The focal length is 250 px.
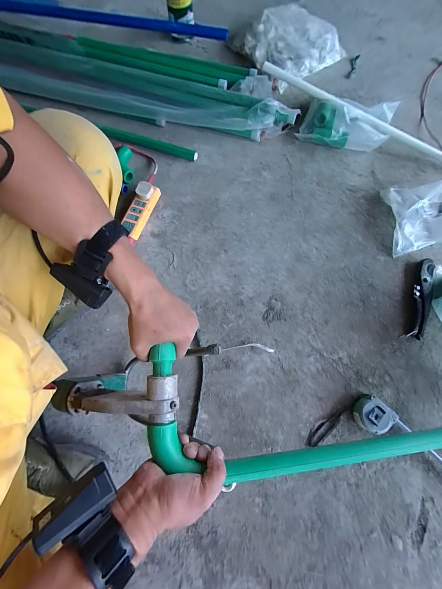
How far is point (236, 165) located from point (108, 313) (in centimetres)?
51.4

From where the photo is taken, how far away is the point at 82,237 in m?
0.27

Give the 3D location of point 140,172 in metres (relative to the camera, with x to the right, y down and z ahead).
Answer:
(-0.226, -0.341, 0.690)

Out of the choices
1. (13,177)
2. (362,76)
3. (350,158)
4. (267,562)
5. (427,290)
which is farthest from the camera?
(362,76)

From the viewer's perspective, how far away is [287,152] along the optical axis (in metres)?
0.68

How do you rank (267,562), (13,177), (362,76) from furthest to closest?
(362,76) > (267,562) > (13,177)

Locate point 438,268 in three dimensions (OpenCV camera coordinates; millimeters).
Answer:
(498, -60, 565)

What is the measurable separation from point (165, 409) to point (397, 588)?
1.810 ft

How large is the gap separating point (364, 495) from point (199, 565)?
329 millimetres

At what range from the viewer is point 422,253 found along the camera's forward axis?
1.913 feet

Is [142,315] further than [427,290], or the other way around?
[427,290]

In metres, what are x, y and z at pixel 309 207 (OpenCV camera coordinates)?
(0.231, -0.226, 0.641)

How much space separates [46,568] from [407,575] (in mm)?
596

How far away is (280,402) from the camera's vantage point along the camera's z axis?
1.688 ft

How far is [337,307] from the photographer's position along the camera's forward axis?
564 millimetres

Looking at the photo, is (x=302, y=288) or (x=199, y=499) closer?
(x=199, y=499)

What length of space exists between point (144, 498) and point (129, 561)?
0.152ft

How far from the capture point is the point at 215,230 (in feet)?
2.08

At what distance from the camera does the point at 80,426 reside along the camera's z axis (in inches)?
20.24

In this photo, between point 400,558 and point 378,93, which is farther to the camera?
point 378,93

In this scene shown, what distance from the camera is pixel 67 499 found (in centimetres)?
23.5

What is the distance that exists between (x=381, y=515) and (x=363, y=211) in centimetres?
65.1

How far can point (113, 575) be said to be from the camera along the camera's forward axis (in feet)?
0.72
